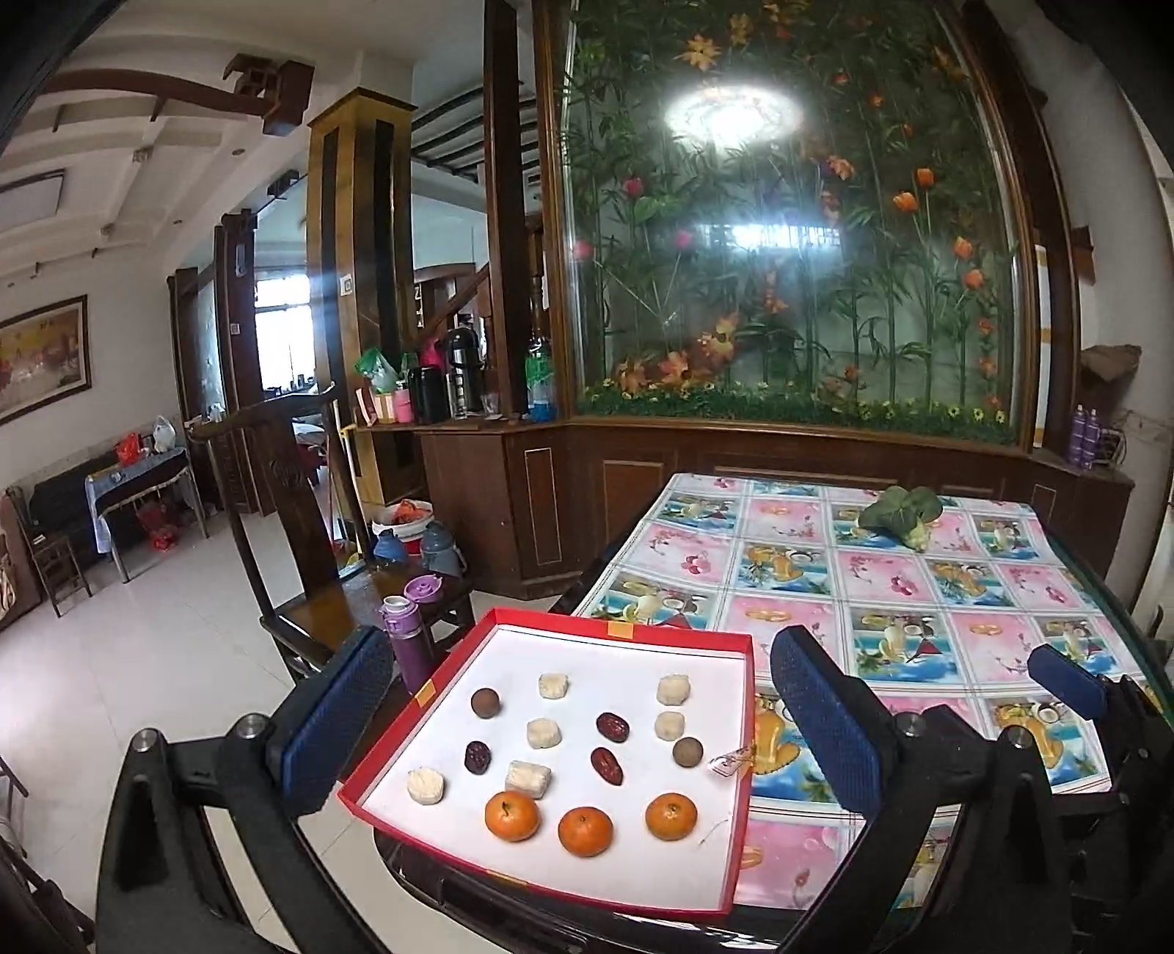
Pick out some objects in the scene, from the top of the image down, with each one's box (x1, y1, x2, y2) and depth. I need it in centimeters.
1. black thermos: [445, 325, 483, 419], 188.3 cm
2. green plastic bottle: [525, 333, 556, 422], 160.0 cm
3. black thermos: [407, 365, 451, 424], 169.8 cm
4. wooden chair: [189, 386, 474, 678], 87.3 cm
5. green leafy vegetable: [858, 486, 943, 552], 56.5 cm
6. purple bottle: [381, 596, 437, 694], 63.6 cm
7. red shallow box: [340, 609, 755, 919], 35.7 cm
8. white food chunk: [539, 673, 569, 699], 35.4 cm
9. white food chunk: [657, 674, 690, 706], 33.6 cm
10. white food chunk: [655, 711, 685, 741], 30.3 cm
11. dried red date: [596, 712, 630, 743], 30.7 cm
12. white food chunk: [527, 718, 562, 749], 30.2 cm
13. dried red date: [464, 741, 492, 776], 28.2 cm
14. dried red date: [590, 747, 624, 786], 27.6 cm
15. white food chunk: [506, 761, 552, 800], 25.4 cm
16. white food chunk: [406, 768, 445, 805], 25.5 cm

